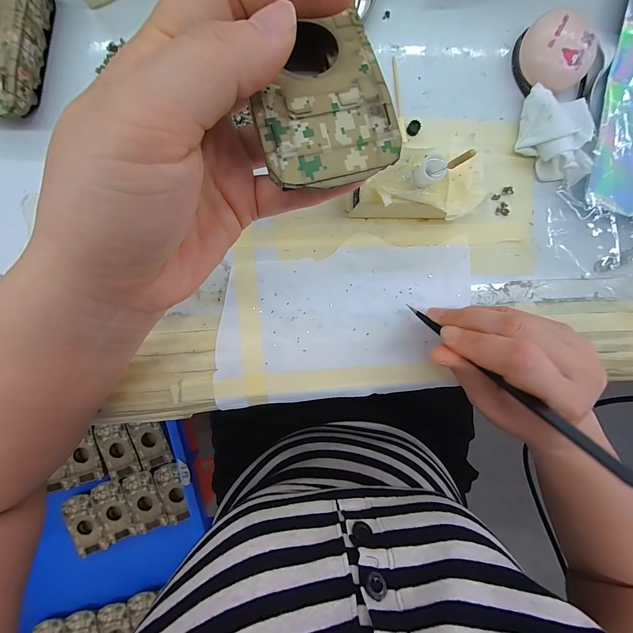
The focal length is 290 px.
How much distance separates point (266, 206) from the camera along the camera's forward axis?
136 millimetres

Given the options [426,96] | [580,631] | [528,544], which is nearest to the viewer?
[580,631]

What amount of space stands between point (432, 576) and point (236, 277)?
213 millimetres

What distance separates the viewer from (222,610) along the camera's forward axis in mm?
142

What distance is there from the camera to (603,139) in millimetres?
204

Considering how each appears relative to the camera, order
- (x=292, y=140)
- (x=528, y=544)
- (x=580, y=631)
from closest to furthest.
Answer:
(x=292, y=140), (x=580, y=631), (x=528, y=544)

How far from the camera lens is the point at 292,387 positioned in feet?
0.69

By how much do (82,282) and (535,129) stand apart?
280mm

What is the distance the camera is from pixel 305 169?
0.332 feet

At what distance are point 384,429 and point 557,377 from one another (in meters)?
0.23

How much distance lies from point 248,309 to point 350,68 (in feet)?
0.48

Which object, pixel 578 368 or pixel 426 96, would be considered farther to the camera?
pixel 426 96

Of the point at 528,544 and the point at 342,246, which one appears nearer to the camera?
the point at 342,246

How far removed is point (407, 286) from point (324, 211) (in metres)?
0.08

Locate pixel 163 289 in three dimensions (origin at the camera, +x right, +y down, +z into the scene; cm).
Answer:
(-6.2, -1.1, 11.8)

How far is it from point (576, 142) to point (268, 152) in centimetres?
22.5

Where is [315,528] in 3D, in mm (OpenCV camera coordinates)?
(0, 132, 182)

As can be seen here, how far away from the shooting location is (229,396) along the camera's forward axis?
0.686 feet

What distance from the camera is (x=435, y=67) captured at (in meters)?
0.21

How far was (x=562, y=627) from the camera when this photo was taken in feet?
0.49

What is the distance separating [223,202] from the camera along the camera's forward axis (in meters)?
0.13

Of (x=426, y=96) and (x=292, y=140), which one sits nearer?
(x=292, y=140)

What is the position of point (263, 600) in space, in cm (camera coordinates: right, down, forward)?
(-2.7, 14.3, 14.7)
